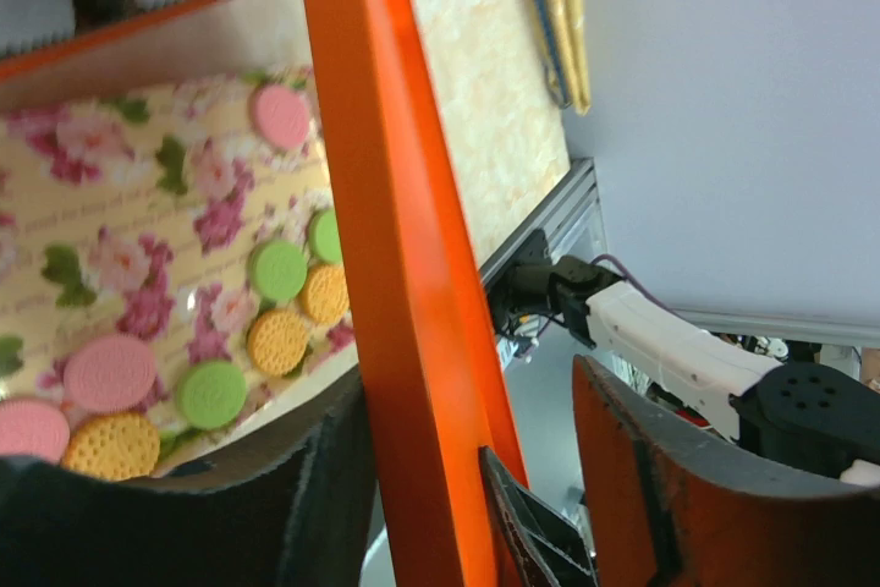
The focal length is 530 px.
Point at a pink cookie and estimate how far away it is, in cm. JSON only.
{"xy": [113, 369], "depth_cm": 29.5}
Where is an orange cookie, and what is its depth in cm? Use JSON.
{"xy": [115, 443], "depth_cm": 29.6}
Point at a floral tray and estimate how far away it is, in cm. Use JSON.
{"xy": [122, 192], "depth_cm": 29.8}
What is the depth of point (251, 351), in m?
0.367
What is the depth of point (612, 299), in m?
0.554
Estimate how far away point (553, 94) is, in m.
0.740
